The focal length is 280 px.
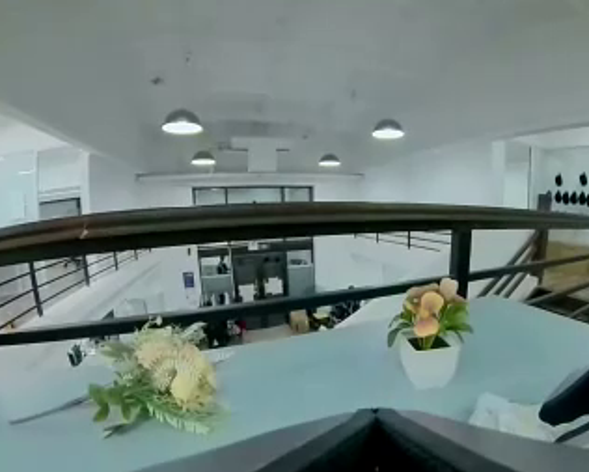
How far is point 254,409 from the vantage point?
1.075ft

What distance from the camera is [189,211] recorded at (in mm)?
582

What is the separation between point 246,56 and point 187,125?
4.240 ft

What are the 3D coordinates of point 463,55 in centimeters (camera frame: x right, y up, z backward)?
(223.5, 269.8, -323.1)

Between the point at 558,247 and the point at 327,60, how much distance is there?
13.769 ft

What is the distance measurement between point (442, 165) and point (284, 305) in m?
4.70

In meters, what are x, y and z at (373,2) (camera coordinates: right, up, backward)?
(0.736, 2.692, -2.684)

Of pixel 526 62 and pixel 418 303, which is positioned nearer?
pixel 418 303

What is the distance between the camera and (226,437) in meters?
0.28

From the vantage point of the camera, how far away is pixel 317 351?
1.537 feet

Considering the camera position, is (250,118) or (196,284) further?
(196,284)

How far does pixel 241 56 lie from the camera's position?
3.73 metres

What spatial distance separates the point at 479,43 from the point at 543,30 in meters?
0.91

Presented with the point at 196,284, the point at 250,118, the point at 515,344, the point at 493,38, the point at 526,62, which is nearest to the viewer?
the point at 515,344

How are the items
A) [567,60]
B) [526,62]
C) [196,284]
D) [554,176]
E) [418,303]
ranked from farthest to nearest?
[196,284] → [554,176] → [526,62] → [567,60] → [418,303]

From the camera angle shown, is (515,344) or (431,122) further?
(431,122)

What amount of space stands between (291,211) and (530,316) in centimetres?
61.6

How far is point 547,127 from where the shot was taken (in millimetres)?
2395

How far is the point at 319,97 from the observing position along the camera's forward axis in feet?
15.93

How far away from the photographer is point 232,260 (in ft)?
22.83

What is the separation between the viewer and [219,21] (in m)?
3.01

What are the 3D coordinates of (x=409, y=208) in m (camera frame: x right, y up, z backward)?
(0.294, 0.078, -0.692)

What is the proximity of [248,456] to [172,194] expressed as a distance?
22.568ft
